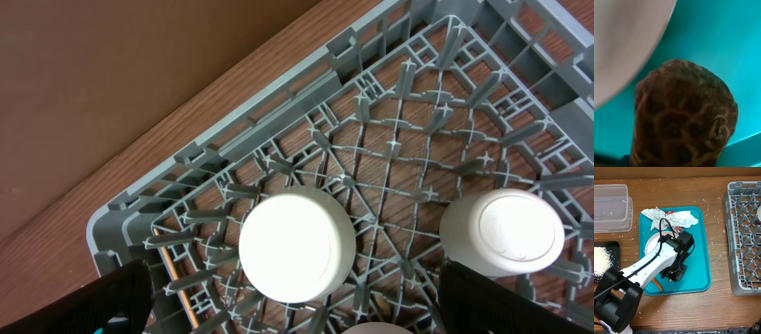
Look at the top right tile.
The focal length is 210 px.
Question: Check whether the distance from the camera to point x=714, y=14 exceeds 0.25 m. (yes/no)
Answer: no

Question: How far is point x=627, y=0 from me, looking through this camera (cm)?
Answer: 9.1 cm

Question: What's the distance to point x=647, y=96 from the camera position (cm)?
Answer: 6.9 cm

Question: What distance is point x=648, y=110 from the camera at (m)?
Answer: 0.069 m

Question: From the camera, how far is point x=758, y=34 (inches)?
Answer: 4.3 in

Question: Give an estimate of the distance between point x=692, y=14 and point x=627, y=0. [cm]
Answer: 3.1 cm

